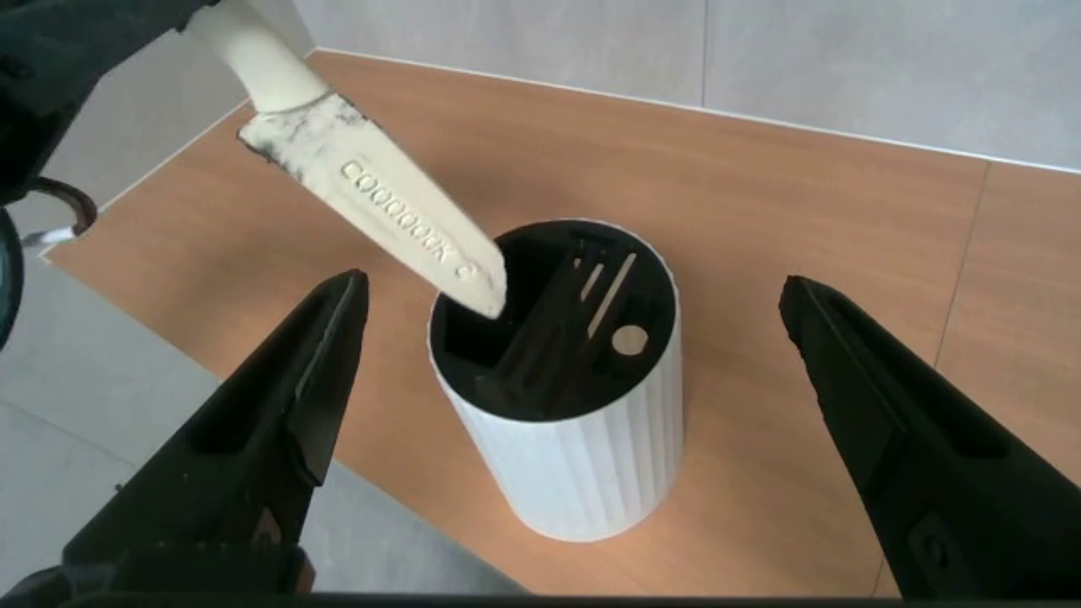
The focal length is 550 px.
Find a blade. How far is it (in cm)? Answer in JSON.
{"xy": [321, 137], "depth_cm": 22.2}
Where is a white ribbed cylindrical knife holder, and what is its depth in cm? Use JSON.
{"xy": [583, 458], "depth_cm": 30.5}
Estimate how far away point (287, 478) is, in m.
0.082
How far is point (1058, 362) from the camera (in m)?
0.437
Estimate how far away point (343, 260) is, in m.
0.702
